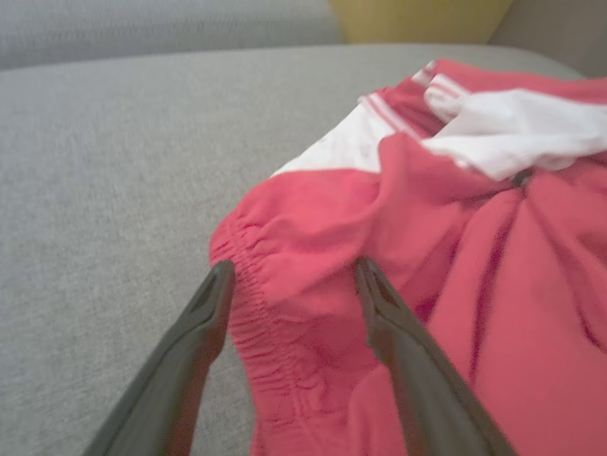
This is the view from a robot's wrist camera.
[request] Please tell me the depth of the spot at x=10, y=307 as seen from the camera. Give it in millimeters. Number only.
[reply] 112
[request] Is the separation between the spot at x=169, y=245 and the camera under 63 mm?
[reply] No
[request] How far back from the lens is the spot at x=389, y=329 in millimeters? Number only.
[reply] 77
